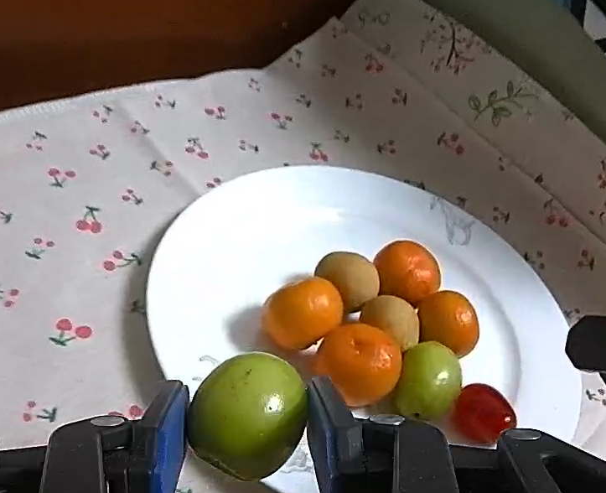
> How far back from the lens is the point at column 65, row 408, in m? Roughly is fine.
The depth is 0.22 meters.
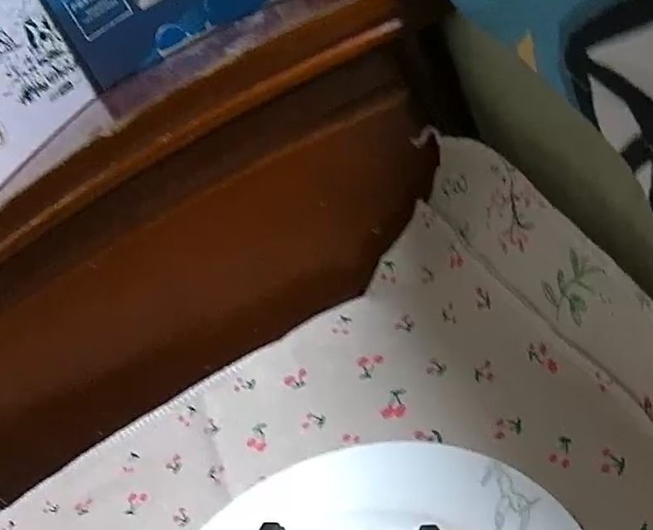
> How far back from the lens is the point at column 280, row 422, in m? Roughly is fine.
The depth is 0.32 meters.
